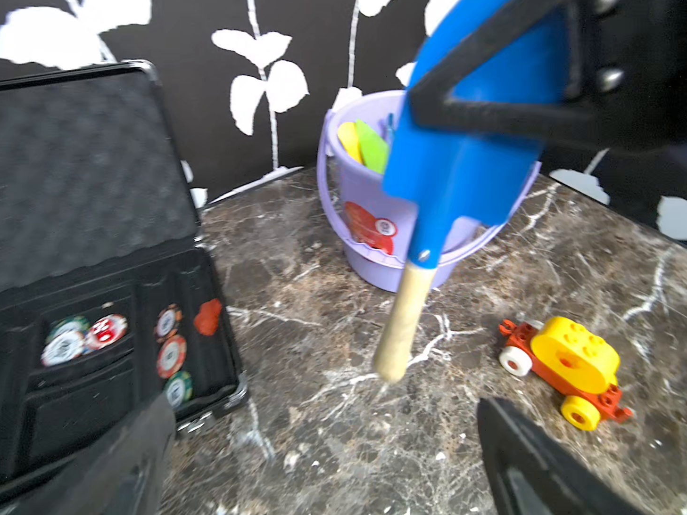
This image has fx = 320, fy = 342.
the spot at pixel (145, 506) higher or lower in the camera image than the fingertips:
Lower.
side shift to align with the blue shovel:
6.1 centimeters right.
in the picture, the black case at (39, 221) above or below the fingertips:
Above.
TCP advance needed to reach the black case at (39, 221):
25.9 centimeters.
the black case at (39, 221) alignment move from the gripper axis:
31.5 centimeters left; 6.3 centimeters down.
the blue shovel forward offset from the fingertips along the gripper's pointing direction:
7.3 centimeters.
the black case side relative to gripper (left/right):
Left.
